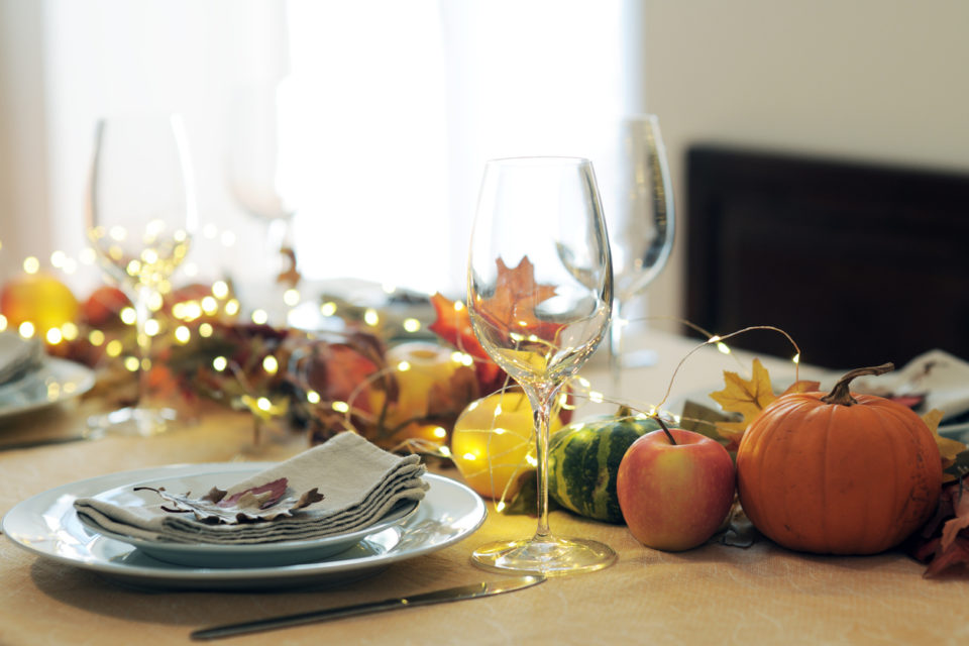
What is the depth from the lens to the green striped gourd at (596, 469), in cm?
131.3
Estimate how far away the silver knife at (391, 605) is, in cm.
117.2
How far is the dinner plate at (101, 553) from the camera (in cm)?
122.8
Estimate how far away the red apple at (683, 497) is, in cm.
124.9
